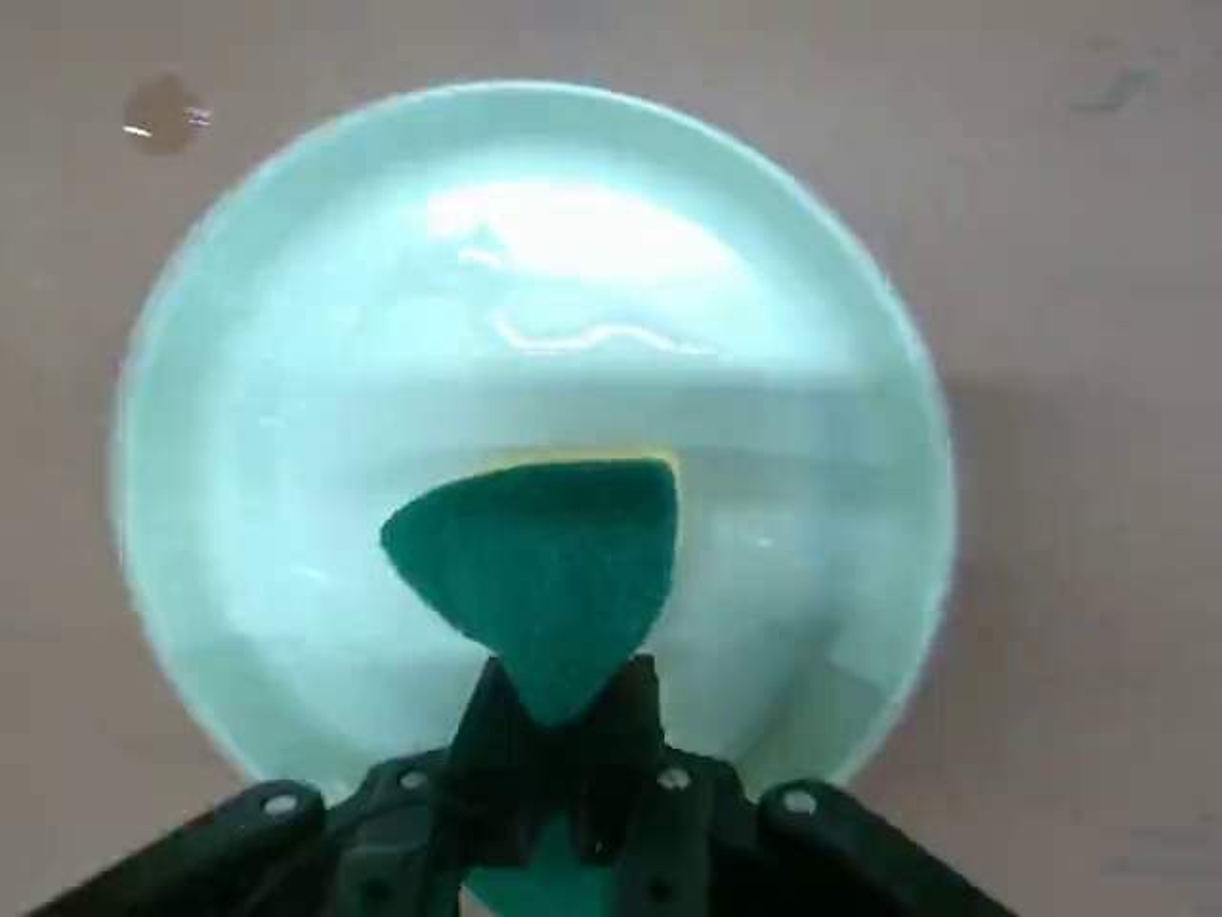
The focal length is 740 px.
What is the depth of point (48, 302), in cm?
17.8
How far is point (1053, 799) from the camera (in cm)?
18.0
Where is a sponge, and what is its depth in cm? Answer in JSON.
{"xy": [545, 568], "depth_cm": 13.4}
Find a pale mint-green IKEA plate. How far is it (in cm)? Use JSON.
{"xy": [287, 363], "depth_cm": 17.0}
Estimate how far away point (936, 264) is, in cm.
15.8
